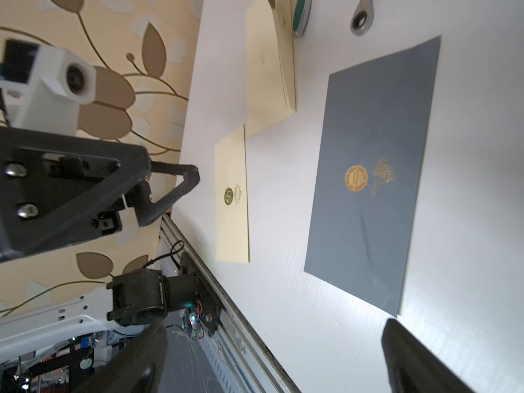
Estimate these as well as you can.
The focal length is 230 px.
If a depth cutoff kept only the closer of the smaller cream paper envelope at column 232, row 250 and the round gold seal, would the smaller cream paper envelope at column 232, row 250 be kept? No
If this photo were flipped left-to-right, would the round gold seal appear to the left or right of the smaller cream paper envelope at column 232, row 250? Left
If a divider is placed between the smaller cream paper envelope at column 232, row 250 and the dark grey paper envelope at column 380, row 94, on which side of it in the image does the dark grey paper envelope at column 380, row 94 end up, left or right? Right
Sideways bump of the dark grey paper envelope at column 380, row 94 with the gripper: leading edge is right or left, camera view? Right
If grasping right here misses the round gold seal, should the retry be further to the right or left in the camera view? Right
